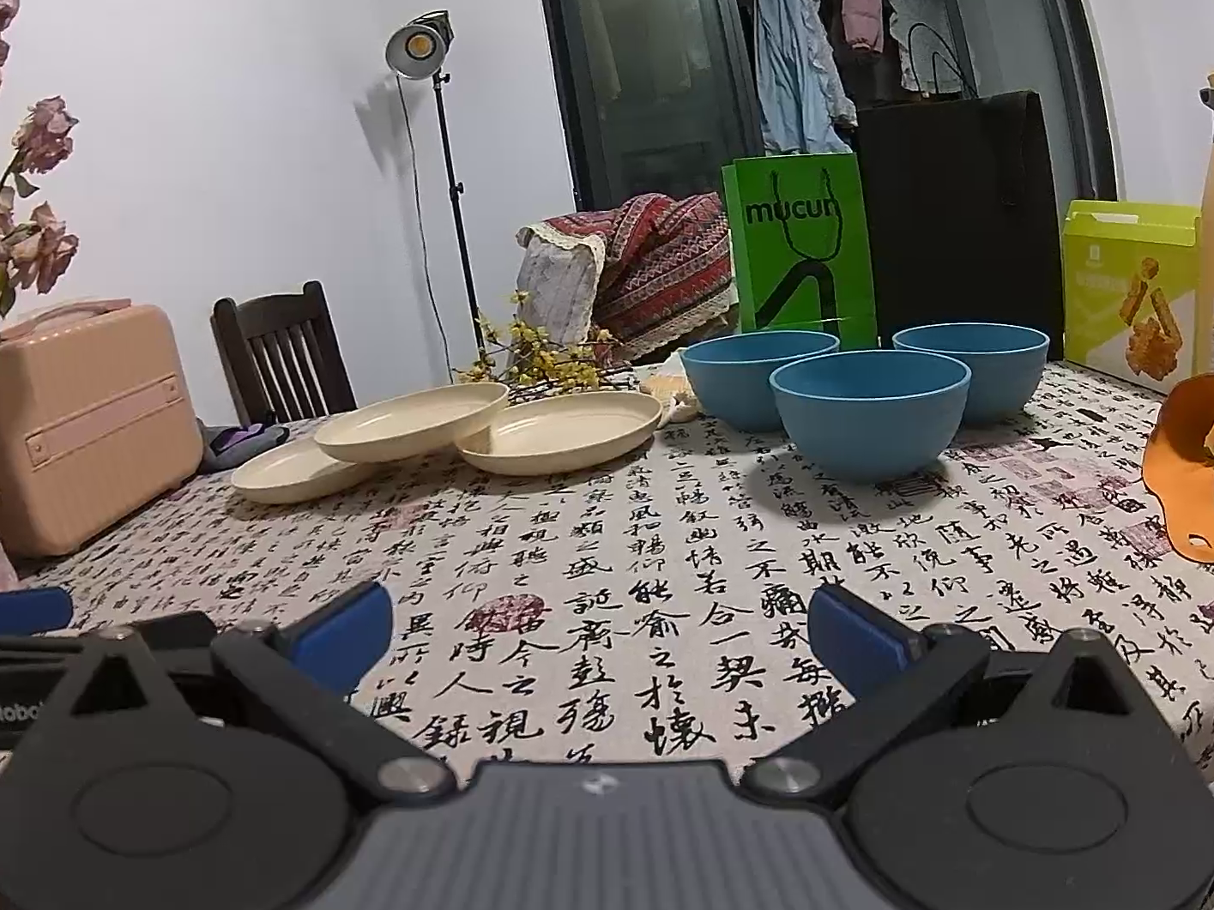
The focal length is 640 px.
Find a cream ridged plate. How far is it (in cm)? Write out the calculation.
Location: (583, 419)
Edges: (461, 452), (659, 416)
Span in the image = sqrt((659 - 461)^2 + (452 - 416)^2) = 201 px
Physical span ≈ 19.4 cm
Depth = focal length * physical span / span in the image = 640 * 19.4 / 201 = 61.8 cm
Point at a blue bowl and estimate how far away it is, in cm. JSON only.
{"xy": [869, 416], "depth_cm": 37.6}
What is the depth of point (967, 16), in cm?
187.9
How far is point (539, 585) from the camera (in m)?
0.371
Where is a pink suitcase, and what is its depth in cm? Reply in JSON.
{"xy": [78, 396], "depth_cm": 52.2}
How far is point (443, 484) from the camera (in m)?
0.565
